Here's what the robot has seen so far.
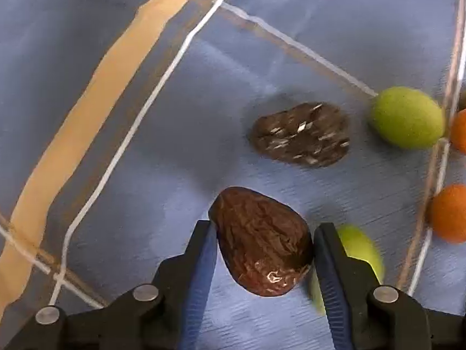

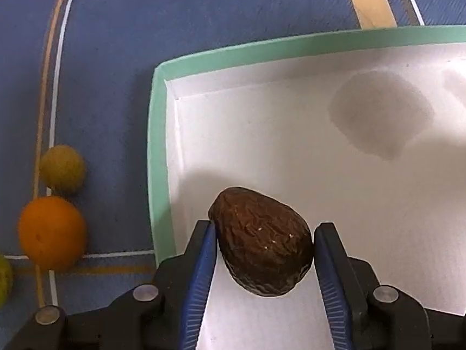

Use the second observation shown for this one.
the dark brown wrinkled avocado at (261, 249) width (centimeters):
4
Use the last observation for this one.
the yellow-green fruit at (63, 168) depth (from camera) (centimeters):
14
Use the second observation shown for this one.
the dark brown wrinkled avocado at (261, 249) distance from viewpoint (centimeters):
10
